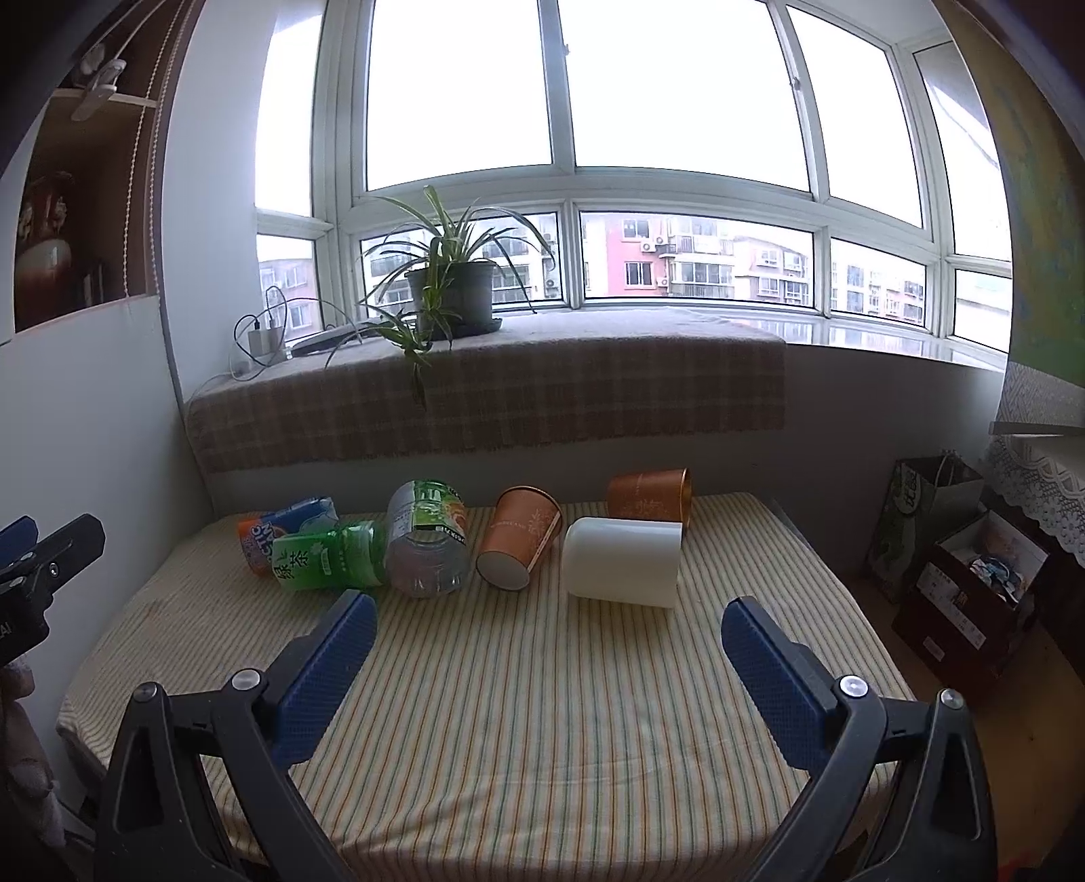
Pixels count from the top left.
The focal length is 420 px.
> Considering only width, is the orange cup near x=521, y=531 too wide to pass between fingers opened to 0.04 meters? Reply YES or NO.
YES
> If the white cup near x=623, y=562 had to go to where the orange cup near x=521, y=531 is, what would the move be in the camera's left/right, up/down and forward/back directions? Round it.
Left: 0.08 meters, up: 0.02 meters and forward: 0.05 meters
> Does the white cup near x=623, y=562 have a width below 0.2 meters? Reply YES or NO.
YES
